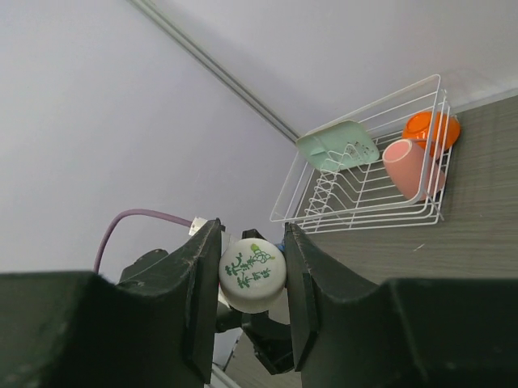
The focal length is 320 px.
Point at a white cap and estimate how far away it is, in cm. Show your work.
Position in the image: (252, 266)
Edge pixels: (252, 238), (252, 313)
Size in the image = 313 - 238 = 75 px
Actual size: about 3.1 cm
Depth = focal length * actual size / size in the image = 320 * 3.1 / 75 = 13.2 cm
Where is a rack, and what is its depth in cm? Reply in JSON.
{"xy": [358, 197], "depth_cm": 74.9}
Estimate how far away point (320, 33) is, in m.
0.706
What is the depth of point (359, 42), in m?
0.683
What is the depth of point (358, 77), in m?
0.763
